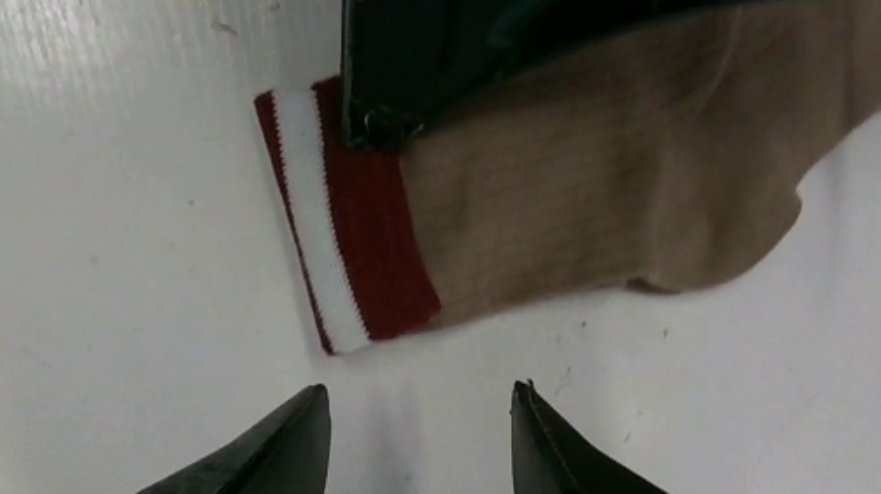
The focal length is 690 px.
Straight-line check: does the tan sock at (643, 158) lie within 16 cm of the fingertips?
Yes
In the picture, is the striped cuff at (370, 289) further left or further right than the tan sock at (643, 158)?
Left
Up or down in the image: which way must the striped cuff at (370, 289) move to reach the tan sock at (643, 158)?
Up
